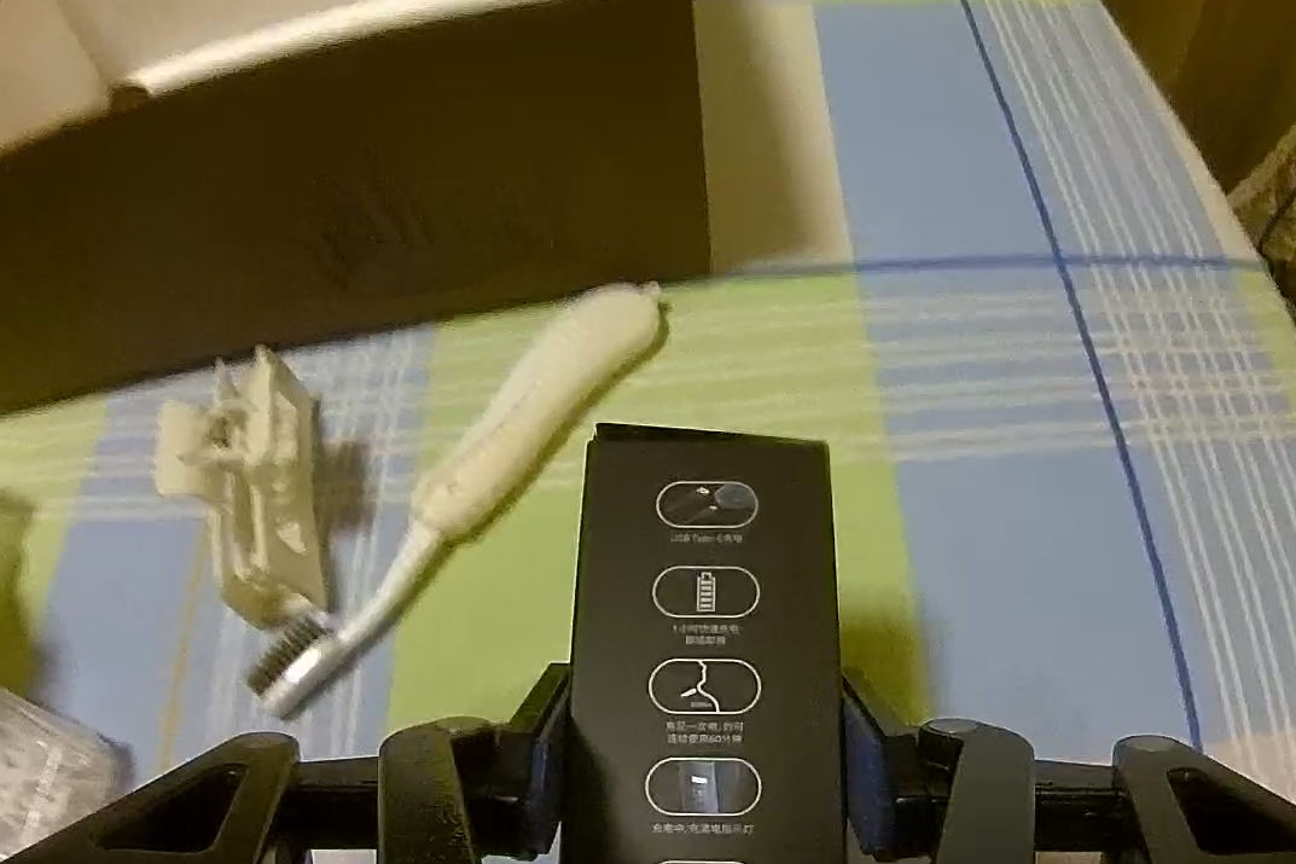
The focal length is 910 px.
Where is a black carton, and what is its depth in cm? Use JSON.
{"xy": [705, 672], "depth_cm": 12.0}
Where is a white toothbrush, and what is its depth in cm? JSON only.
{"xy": [512, 467], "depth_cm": 26.7}
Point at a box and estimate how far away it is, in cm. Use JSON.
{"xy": [283, 166], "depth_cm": 23.5}
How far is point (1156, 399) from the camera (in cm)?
27.4
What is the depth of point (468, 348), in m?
0.30
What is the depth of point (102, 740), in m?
0.23
